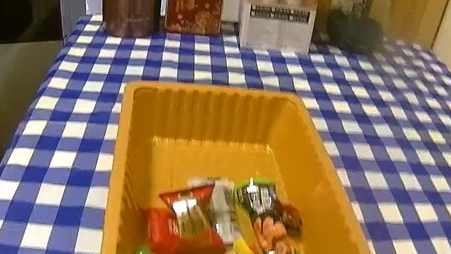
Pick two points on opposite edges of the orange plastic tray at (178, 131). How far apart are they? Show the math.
True size ≈ 21.4 cm
Opposite edges: (110, 185), (347, 198)
Size in pixels = √((347 − 110)² + (198 − 185)²) = 237 px
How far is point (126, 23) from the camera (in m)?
0.662
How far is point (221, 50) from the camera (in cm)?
67.5
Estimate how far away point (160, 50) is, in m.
0.653
